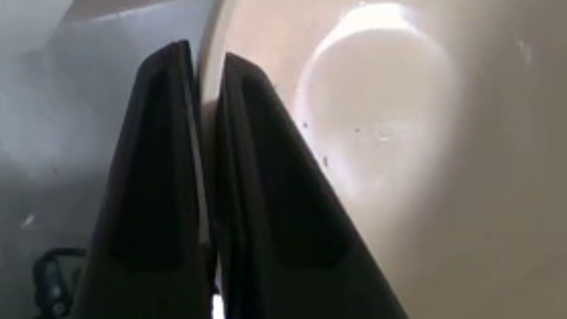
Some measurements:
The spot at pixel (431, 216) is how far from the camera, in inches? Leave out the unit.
7.8
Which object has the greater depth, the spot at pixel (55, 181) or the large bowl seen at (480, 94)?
spot at pixel (55, 181)
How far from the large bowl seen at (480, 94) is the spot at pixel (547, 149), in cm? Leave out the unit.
2.3
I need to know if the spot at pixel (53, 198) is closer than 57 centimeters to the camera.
no
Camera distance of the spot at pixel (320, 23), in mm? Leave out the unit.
178
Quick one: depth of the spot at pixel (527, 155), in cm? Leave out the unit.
20.2
